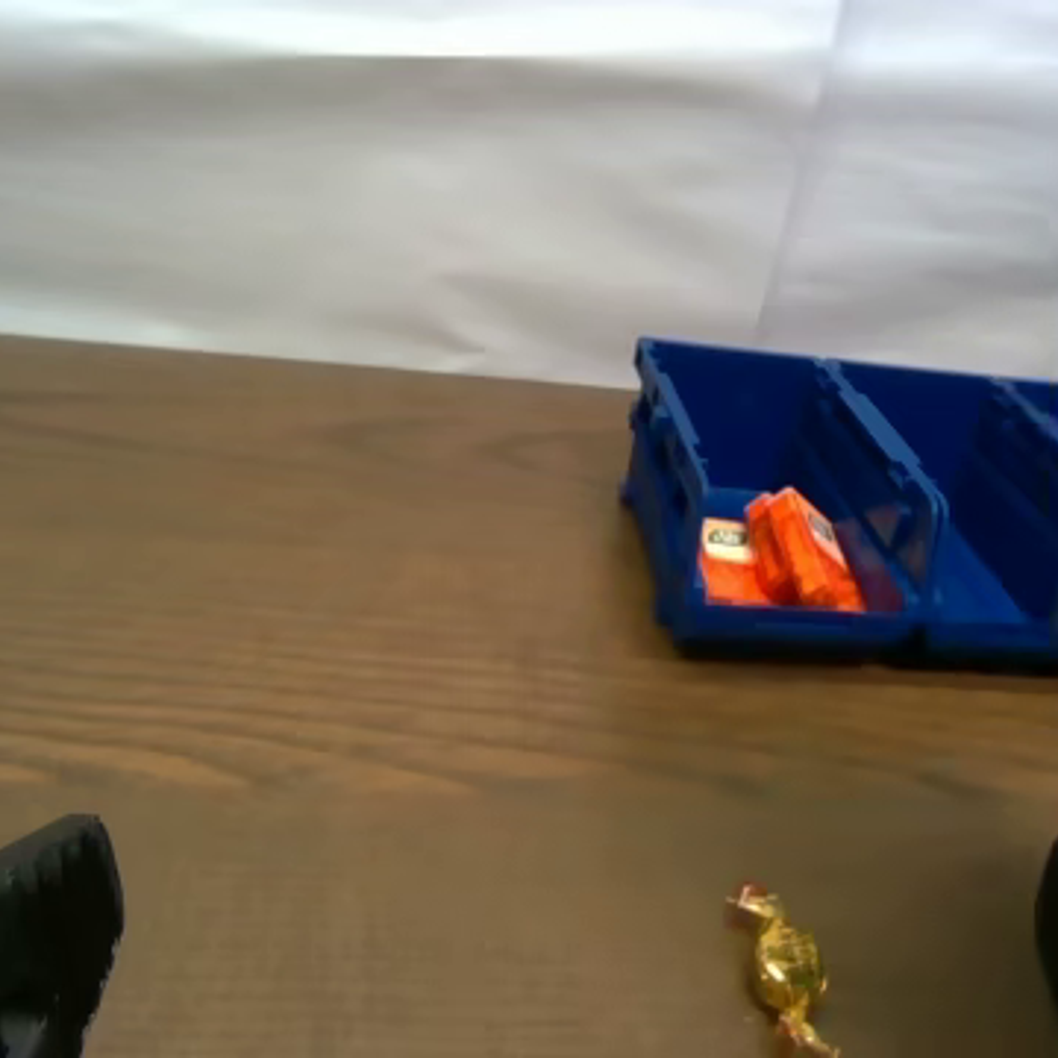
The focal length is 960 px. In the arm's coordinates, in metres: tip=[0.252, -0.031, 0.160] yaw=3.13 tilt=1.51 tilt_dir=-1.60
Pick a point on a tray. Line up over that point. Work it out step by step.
Tray: at (818, 624)
Spot straight below the gripper: below the picture
Error right in the picture ≈ 0.110 m
Error up in the picture ≈ 0.250 m
Picture right, in the arm's axes = (cos(yaw), sin(yaw)) = (cos(3.13), sin(3.13)) = (-1.000, 0.012)
Picture up, in the arm's axes = (-sin(yaw), cos(yaw)) = (-0.012, -1.000)
Move = error right × picture right + error up × picture up = 0.110 × (-1.000, 0.012) + 0.250 × (-0.012, -1.000) = (-0.113, -0.249) m
New position = tip + move = (0.252, -0.031) + (-0.113, -0.249) = (0.139, -0.280) m
Distance to move = √((-0.113)² + (-0.249)²) = 0.273 m
Lined up before moving (within 0.02 m)? 0.273 ≥ 0.02, so no
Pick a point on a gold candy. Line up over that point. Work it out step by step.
Gold candy: at (780, 971)
Spot straight below the gripper: below the picture
Error right in the picture ≈ 0.081 m
Error up in the picture ≈ 0.108 m
Picture right, in the arm's axes = (cos(yaw), sin(yaw)) = (cos(3.13), sin(3.13)) = (-1.000, 0.012)
Picture up, in the arm's axes = (-sin(yaw), cos(yaw)) = (-0.012, -1.000)
Move = error right × picture right + error up × picture up = 0.081 × (-1.000, 0.012) + 0.108 × (-0.012, -1.000) = (-0.082, -0.107) m
New position = tip + move = (0.252, -0.031) + (-0.082, -0.107) = (0.170, -0.138) m
Distance to move = √((-0.082)² + (-0.107)²) = 0.135 m
Lined up before moving (within 0.02 m)? 0.135 ≥ 0.02, so no
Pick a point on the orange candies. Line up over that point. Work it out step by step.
Orange candies: at (780, 553)
Spot straight below the gripper: below the picture
Error right in the picture ≈ 0.097 m
Error up in the picture ≈ 0.285 m
Picture right, in the arm's axes = (cos(yaw), sin(yaw)) = (cos(3.13), sin(3.13)) = (-1.000, 0.012)
Picture up, in the arm's axes = (-sin(yaw), cos(yaw)) = (-0.012, -1.000)
Move = error right × picture right + error up × picture up = 0.097 × (-1.000, 0.012) + 0.285 × (-0.012, -1.000) = (-0.100, -0.284) m
New position = tip + move = (0.252, -0.031) + (-0.100, -0.284) = (0.152, -0.315) m
Distance to move = √((-0.100)² + (-0.284)²) = 0.301 m
Lined up before moving (within 0.02 m)? 0.301 ≥ 0.02, so no
